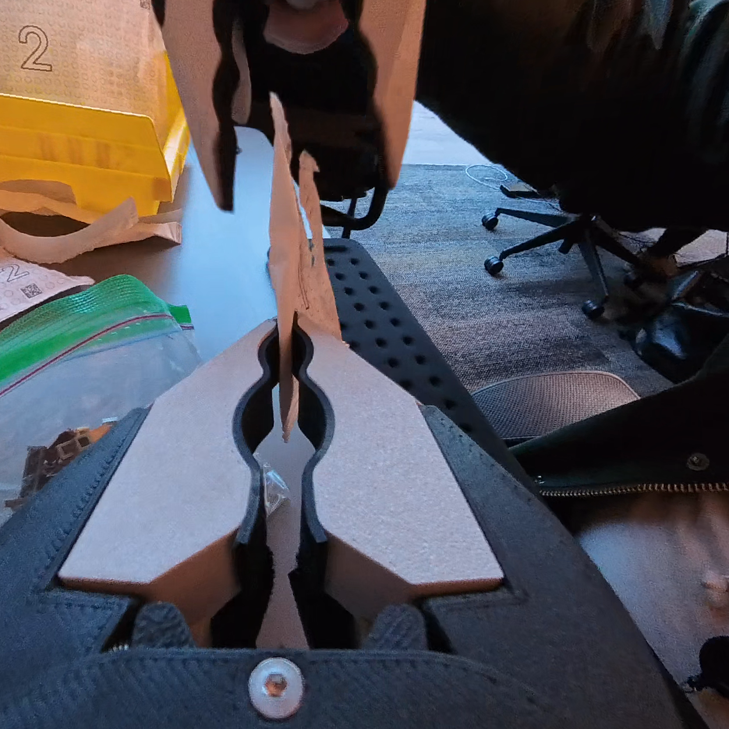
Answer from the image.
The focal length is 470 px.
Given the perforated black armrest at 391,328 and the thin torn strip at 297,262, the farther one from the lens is the perforated black armrest.
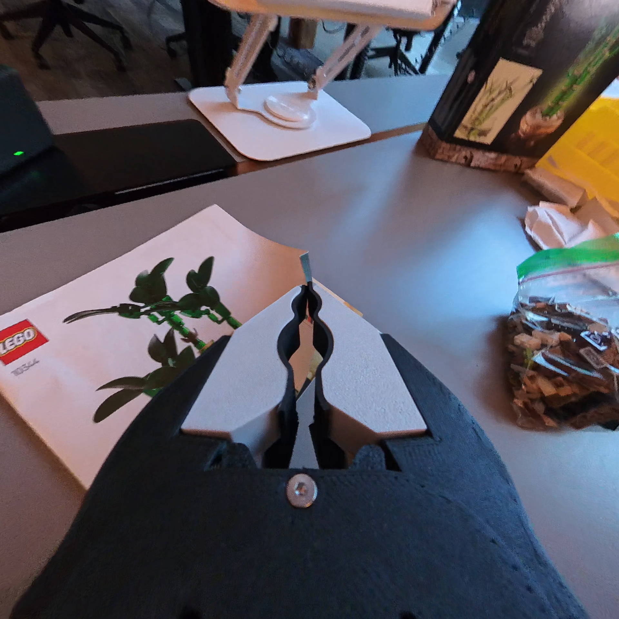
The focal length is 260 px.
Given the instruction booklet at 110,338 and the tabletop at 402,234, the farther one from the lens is the tabletop.
